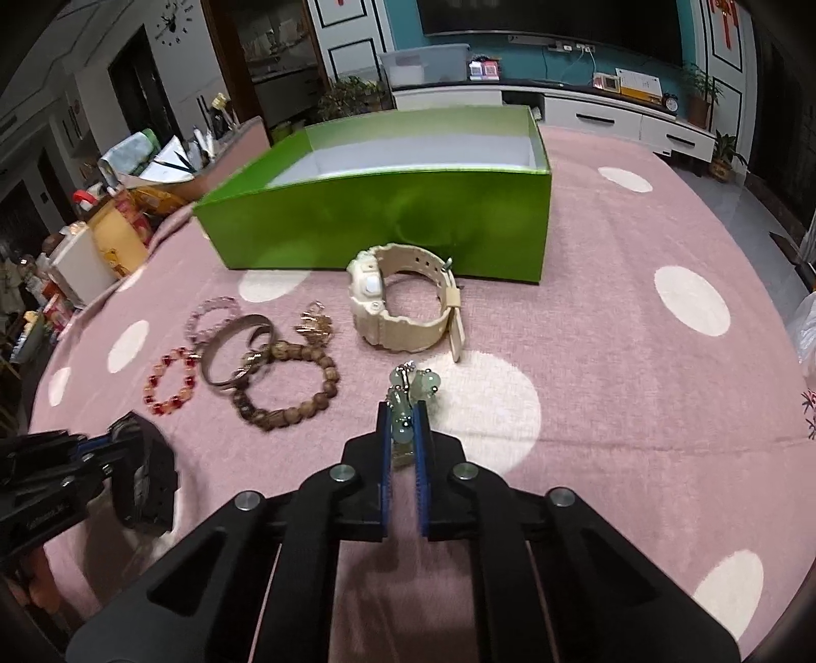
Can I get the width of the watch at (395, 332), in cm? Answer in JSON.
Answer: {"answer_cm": 6}
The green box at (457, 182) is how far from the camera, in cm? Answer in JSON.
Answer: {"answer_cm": 15}
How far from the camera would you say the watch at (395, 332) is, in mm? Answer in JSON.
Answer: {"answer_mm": 156}
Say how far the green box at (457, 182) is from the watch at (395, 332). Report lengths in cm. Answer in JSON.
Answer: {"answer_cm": 8}
